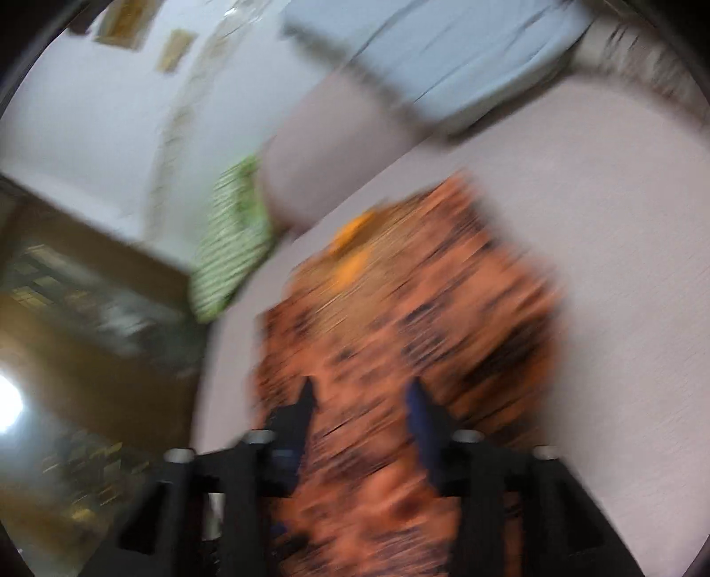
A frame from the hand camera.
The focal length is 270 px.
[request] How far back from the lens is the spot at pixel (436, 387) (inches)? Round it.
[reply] 8 inches
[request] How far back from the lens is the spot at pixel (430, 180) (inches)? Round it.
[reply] 14 inches
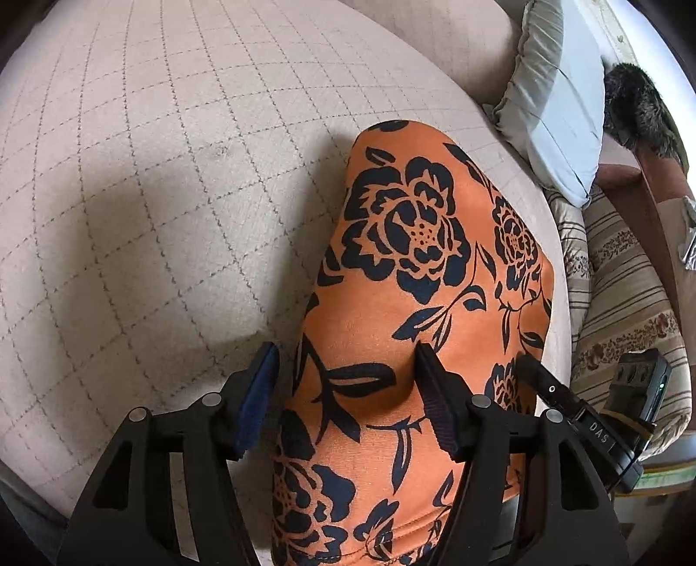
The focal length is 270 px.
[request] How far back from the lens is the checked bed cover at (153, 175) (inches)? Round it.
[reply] 5 inches
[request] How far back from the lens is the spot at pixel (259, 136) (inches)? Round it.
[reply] 6 inches
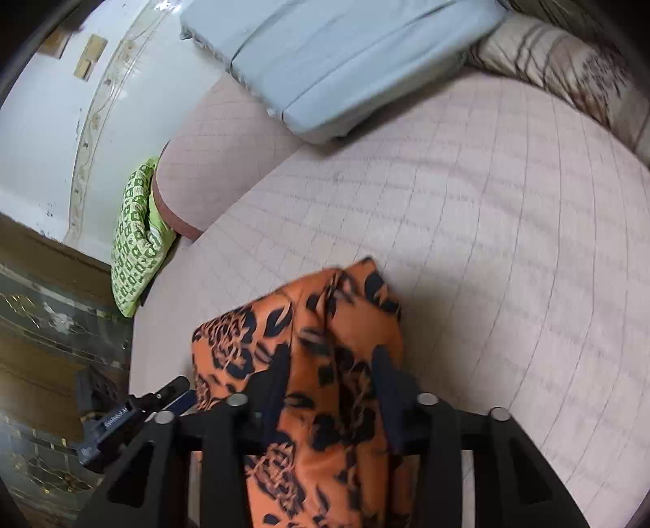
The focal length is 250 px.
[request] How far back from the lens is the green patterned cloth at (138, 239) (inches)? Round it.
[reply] 22 inches
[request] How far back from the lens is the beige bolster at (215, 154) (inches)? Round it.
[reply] 17 inches
